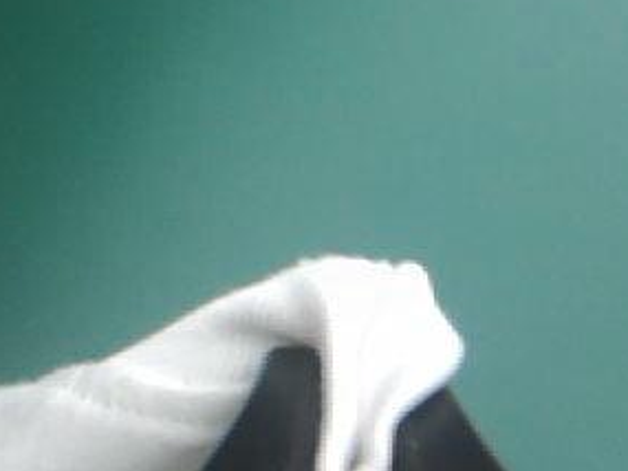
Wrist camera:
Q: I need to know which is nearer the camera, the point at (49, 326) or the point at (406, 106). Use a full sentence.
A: Of the point at (49, 326) and the point at (406, 106), the shallower in depth is the point at (49, 326).
